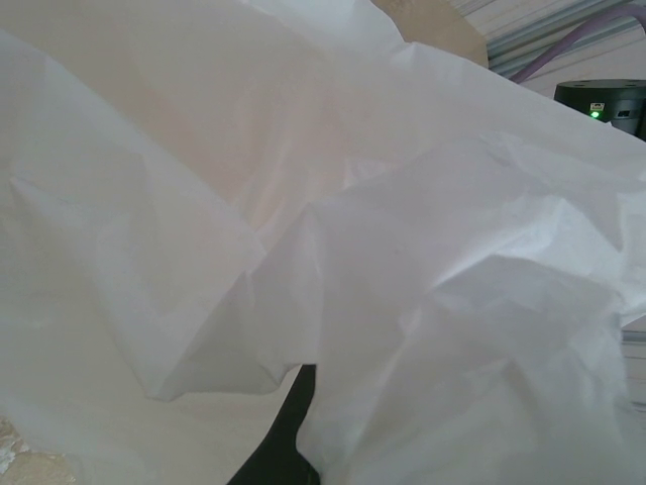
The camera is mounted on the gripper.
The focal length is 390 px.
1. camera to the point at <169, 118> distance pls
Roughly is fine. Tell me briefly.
I'd say 27 cm.
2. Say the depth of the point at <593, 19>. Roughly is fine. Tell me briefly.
That's 66 cm.
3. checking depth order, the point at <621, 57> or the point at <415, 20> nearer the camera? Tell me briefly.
It's the point at <415, 20>.
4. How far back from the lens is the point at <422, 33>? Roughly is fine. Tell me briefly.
Around 57 cm.
